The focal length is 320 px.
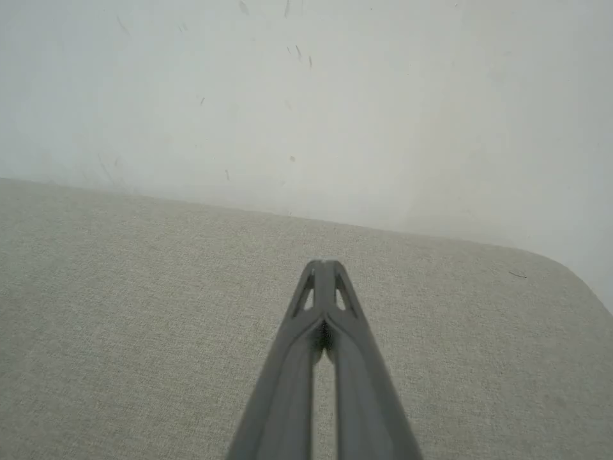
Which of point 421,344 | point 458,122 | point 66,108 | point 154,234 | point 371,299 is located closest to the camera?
point 421,344

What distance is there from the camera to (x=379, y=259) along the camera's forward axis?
0.374 m

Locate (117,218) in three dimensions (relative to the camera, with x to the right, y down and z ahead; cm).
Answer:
(-24.5, -1.4, 41.9)

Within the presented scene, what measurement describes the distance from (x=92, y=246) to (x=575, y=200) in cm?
68.5

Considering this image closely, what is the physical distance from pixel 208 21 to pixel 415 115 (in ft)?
1.084

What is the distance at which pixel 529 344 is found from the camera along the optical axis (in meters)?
0.278

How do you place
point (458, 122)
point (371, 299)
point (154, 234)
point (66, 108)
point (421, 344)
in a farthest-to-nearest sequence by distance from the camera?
point (66, 108) > point (458, 122) > point (154, 234) > point (371, 299) > point (421, 344)

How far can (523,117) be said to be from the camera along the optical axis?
1.407 feet

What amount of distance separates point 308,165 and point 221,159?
0.161 m

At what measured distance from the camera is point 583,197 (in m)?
0.470

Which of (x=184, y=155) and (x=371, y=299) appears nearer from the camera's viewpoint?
(x=371, y=299)

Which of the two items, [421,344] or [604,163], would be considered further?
[604,163]

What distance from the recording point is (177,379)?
231 millimetres

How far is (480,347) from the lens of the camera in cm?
26.8

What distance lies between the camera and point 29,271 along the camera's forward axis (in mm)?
316

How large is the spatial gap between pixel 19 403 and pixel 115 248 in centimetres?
17.3

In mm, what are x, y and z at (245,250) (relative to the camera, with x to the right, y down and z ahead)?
(-70, 24, 367)

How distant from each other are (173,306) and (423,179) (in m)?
0.417

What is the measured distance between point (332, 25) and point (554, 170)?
0.398 meters

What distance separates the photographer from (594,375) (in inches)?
10.01

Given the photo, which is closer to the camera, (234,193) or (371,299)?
(371,299)

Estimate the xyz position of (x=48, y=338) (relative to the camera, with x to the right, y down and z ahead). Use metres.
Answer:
(-0.204, 0.086, 0.253)

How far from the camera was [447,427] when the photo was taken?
0.210 meters
